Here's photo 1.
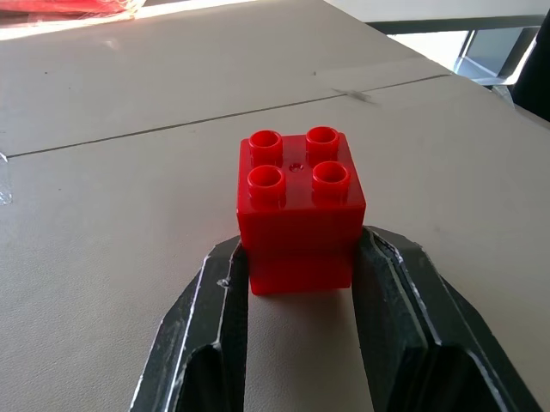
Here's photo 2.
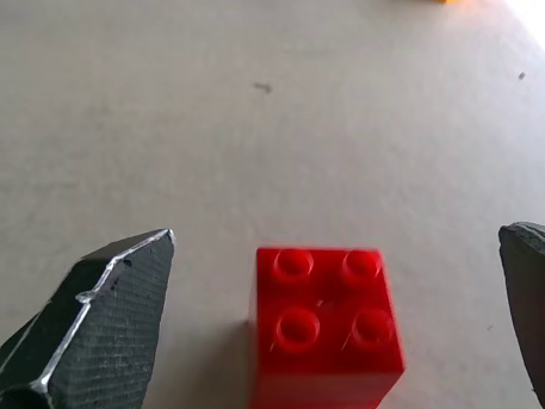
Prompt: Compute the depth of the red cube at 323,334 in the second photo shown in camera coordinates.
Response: 0.099 m

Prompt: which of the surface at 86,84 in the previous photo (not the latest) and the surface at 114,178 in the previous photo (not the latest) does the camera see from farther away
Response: the surface at 86,84 in the previous photo (not the latest)

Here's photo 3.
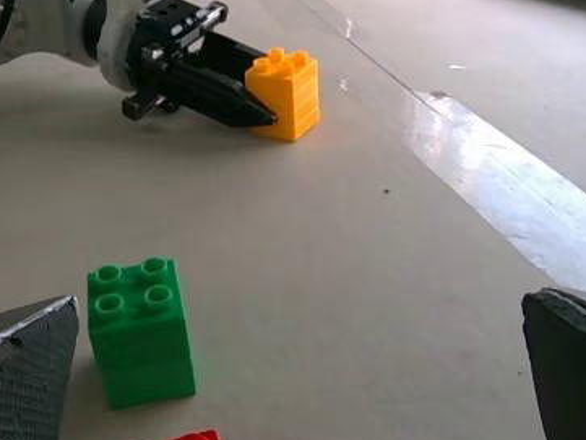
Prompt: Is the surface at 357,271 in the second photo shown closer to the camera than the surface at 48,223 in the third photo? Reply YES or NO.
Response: YES

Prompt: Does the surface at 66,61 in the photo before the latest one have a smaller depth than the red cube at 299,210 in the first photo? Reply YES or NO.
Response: NO

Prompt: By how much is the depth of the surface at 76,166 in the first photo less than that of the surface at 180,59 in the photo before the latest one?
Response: 0.073 m

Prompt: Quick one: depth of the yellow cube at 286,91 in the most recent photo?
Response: 0.352 m

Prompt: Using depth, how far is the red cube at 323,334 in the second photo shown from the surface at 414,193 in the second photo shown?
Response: 0.094 m

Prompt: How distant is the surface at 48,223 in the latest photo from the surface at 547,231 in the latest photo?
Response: 0.231 m

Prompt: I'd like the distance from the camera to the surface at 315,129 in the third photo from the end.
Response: 0.093 m

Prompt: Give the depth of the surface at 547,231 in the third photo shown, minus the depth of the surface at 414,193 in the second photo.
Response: 0.111 m

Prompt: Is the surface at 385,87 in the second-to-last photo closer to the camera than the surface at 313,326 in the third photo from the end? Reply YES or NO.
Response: NO

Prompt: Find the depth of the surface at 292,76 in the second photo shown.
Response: 0.216 m

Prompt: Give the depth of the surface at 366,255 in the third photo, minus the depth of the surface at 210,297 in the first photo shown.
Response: 0.211 m

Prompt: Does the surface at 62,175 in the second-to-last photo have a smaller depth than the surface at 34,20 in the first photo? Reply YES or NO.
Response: YES

